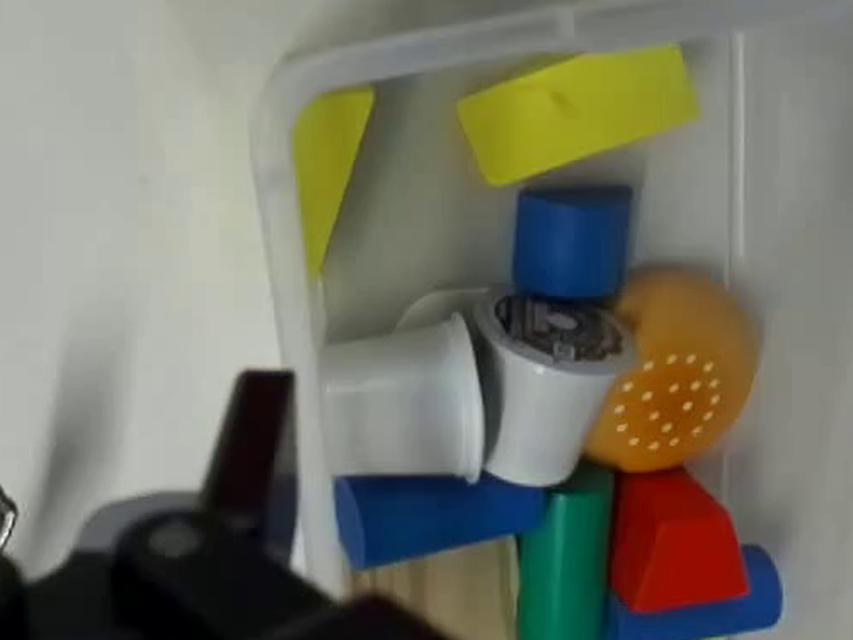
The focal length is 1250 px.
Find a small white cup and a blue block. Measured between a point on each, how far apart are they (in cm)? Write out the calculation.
Small white cup: pixel (402, 382), depth ≈ 35.5 cm
Blue block: pixel (409, 518), depth ≈ 37.2 cm
Gap across the image ≈ 4.2 cm
Depth gap = 37.2 - 35.5 = 1.7 cm
Distance = √(gap across the image² + depth gap²) = √(4.2² + 1.7²) = 4.5 cm
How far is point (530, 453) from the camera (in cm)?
36.5
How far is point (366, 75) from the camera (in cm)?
35.3
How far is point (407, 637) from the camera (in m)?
0.09
